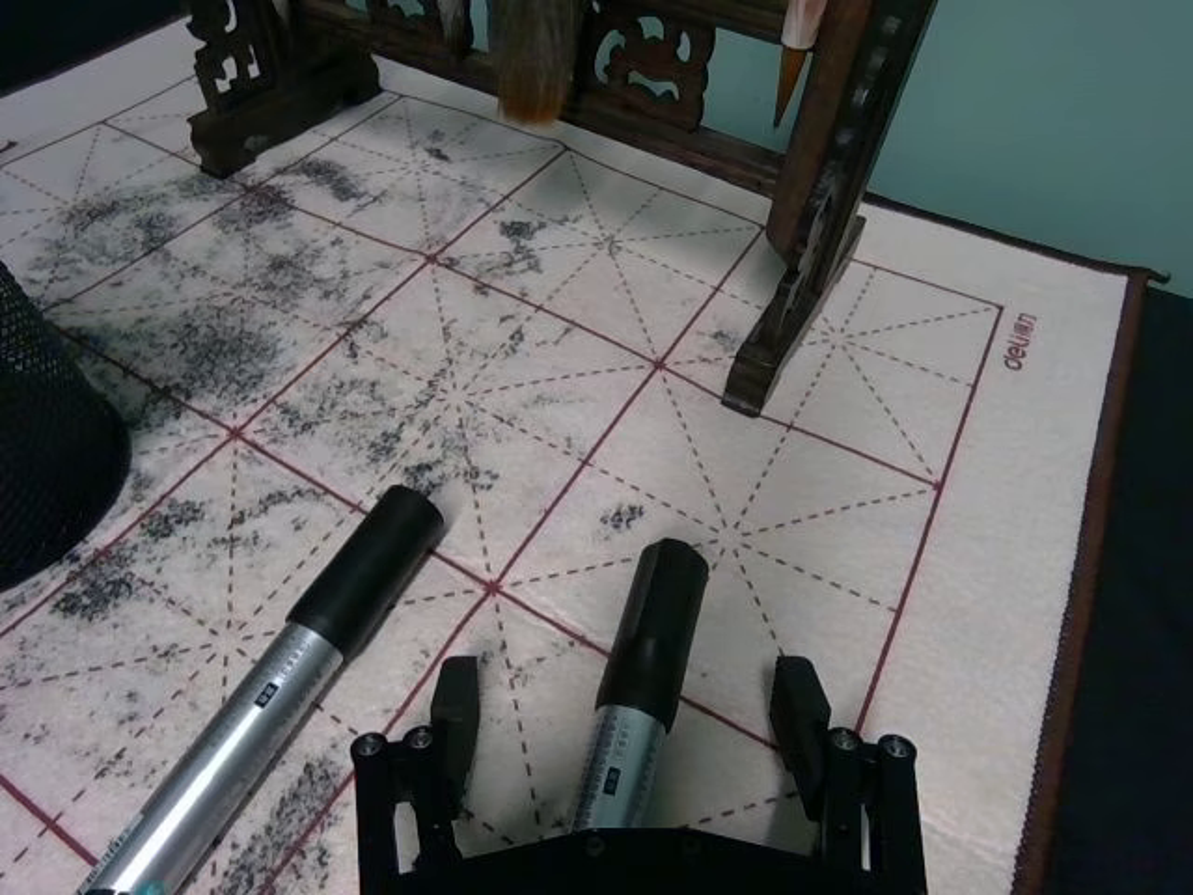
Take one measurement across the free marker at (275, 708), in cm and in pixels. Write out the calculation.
True size ≈ 1.7 cm
Endpoints: (240, 682), (299, 727)
Apparent size = √((299 - 240)² + (727 - 682)²) = 74 px
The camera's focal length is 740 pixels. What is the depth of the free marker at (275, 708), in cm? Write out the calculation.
Distance = focal length · true size / apparent size = 740 · 1.7 / 74 = 17.0 cm
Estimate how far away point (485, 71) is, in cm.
26.8
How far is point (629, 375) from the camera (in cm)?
25.3
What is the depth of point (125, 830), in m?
0.151
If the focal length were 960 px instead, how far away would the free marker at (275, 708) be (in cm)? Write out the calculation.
Distance = focal length · true size / apparent size = 960 · 1.7 / 74 = 22.1 cm
